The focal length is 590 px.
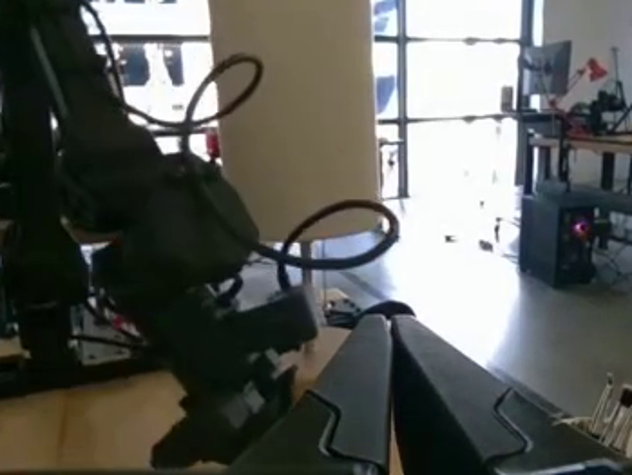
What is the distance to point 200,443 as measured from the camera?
0.325 meters

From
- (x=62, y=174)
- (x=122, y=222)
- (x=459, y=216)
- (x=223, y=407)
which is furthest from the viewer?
(x=459, y=216)

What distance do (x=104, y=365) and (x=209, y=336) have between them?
1.079 ft

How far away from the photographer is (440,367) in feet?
0.266

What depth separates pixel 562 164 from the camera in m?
3.692

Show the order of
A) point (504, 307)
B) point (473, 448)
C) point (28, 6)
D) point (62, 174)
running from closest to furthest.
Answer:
point (473, 448)
point (62, 174)
point (28, 6)
point (504, 307)

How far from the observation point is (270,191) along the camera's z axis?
53.2 cm

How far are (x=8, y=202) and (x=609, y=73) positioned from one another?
4.236 m

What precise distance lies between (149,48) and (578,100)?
3.047 metres

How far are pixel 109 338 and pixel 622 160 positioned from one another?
3.852m

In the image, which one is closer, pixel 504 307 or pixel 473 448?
pixel 473 448

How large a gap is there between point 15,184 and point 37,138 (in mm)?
50

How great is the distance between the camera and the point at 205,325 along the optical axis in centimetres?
38.4

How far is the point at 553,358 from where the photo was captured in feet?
8.266

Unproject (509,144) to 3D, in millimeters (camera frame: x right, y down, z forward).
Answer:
(1617, -777, 4838)

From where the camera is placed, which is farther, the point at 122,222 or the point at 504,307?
the point at 504,307

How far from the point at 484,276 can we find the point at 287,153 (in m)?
3.312

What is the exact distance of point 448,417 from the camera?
0.069 m

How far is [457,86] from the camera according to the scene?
4975 mm

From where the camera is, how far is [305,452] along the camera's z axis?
60 mm

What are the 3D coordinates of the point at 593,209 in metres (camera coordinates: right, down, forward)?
(1.625, -0.164, 3.368)

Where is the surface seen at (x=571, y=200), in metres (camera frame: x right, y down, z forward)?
(1.494, -0.217, 3.368)

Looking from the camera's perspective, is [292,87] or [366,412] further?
[292,87]
